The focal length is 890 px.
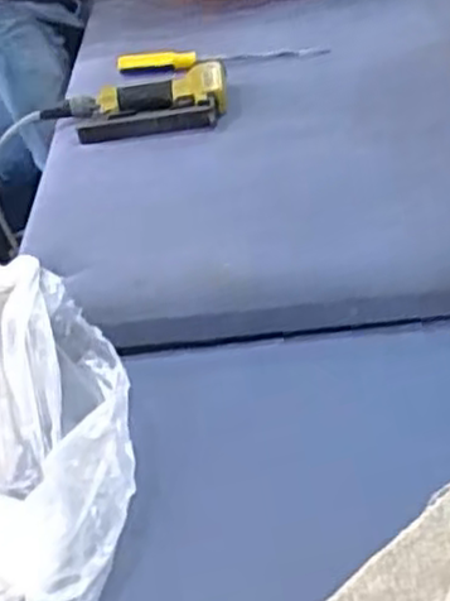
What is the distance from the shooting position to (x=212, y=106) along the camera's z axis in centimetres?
113.8

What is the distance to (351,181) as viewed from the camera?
3.228ft

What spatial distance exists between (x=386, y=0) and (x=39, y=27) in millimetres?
581

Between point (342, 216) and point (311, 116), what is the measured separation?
0.25 m

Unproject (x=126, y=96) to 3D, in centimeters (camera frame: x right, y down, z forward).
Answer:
(-13.5, -28.0, 119.5)

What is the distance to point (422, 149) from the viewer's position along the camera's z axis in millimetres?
1029

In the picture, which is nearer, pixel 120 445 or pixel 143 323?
pixel 120 445

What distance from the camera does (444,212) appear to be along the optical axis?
36.21 inches

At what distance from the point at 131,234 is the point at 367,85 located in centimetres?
42.9

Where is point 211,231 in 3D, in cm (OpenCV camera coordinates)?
(-1.5, -7.2, 91.9)

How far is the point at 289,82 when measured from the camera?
120.6 centimetres

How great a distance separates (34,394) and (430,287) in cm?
38.0

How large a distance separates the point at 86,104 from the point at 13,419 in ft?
1.78

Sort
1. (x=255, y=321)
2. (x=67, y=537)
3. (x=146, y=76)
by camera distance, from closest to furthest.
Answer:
(x=67, y=537) < (x=255, y=321) < (x=146, y=76)

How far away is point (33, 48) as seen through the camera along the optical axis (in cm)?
143.1

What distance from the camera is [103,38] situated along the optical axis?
1449 millimetres

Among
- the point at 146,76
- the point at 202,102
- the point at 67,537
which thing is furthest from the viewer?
the point at 146,76

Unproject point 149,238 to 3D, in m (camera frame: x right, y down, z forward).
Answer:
(-0.080, -0.066, 0.935)

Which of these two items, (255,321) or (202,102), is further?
(202,102)

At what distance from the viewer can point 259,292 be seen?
2.810 ft

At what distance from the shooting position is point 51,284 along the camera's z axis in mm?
896

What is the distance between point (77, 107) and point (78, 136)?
0.07m

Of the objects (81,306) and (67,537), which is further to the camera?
(81,306)
